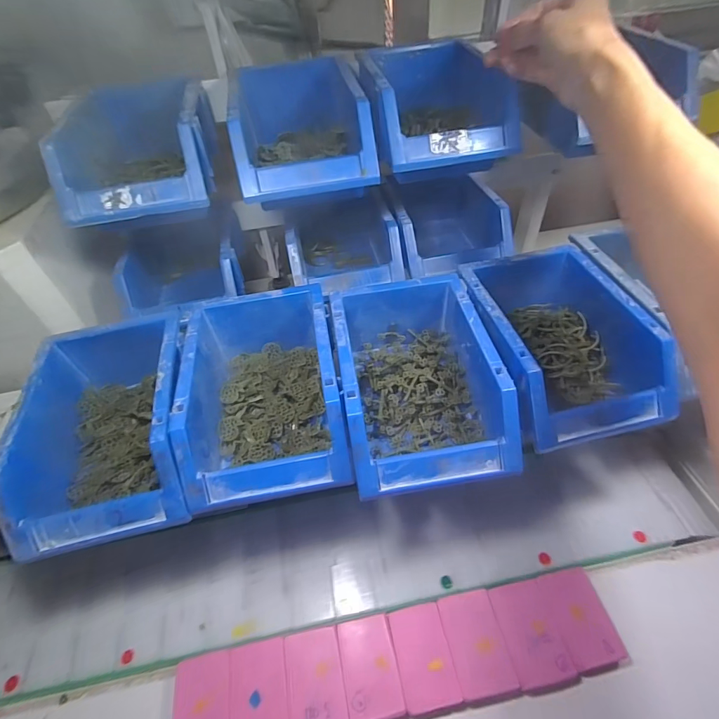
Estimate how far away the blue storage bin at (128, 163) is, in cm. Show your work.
Endpoints: (39, 146), (217, 146)
Real size: about 16.9 cm
Size in the image = 217 - 39 = 178 px
Focal length: about 400 px
Distance from the camera = focal length * real size / size in the image = 400 * 16.9 / 178 = 38.0 cm
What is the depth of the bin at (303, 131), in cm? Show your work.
Endpoints: (229, 141), (372, 116)
Real size: about 14.2 cm
Size in the image = sqrt((372 - 229)^2 + (141 - 116)^2) = 145 px
Distance from the camera = focal length * real size / size in the image = 400 * 14.2 / 145 = 39.2 cm
